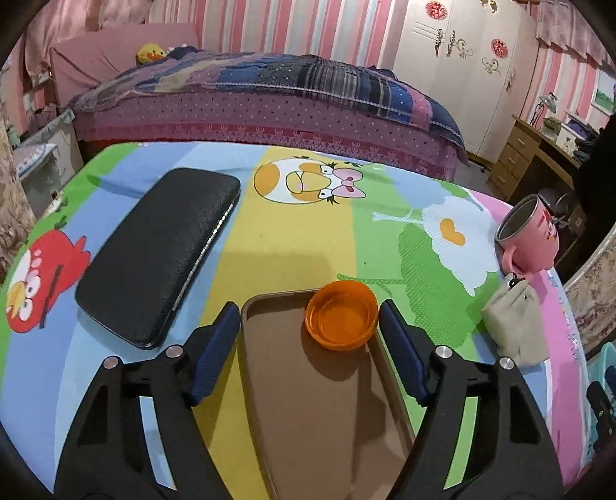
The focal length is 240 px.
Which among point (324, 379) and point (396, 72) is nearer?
point (324, 379)

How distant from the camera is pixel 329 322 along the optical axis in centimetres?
12.5

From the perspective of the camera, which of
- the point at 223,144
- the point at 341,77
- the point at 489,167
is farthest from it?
the point at 489,167

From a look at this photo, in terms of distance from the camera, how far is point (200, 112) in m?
0.789

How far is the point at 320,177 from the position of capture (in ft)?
0.732

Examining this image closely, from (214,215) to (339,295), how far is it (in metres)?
0.104

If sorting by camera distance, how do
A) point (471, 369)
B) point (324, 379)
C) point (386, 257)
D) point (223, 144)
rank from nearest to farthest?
point (471, 369)
point (324, 379)
point (386, 257)
point (223, 144)

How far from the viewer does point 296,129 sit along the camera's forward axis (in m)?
0.830

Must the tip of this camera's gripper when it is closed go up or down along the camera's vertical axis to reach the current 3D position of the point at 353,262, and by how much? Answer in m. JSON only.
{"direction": "up", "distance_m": 0.022}

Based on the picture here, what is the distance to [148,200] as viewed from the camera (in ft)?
0.524

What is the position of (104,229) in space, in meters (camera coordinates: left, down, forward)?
(0.180, -0.014, 0.153)

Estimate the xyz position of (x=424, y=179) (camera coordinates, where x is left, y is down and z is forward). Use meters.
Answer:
(-0.145, -0.081, 0.264)

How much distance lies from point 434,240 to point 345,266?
0.099 meters

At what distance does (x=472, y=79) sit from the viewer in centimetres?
143.3

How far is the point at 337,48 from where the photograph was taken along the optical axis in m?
1.925

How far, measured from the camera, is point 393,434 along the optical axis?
9.0cm

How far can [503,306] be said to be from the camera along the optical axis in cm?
12.8

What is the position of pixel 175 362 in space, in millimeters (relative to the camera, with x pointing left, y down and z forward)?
(45, 40, 64)

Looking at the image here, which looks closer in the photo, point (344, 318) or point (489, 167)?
point (344, 318)

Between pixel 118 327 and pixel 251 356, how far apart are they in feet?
0.264

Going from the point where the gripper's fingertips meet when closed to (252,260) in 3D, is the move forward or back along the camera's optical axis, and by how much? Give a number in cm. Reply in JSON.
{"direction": "forward", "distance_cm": 2.8}

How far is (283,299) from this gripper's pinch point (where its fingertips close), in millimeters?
15

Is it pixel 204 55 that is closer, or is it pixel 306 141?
pixel 306 141

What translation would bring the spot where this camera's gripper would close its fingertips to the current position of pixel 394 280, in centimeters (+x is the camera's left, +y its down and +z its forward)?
(-6.3, -0.9, 3.4)

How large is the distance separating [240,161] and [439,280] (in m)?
0.217

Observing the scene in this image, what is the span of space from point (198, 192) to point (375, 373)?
17.9 cm

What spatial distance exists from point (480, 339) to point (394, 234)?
0.383 feet
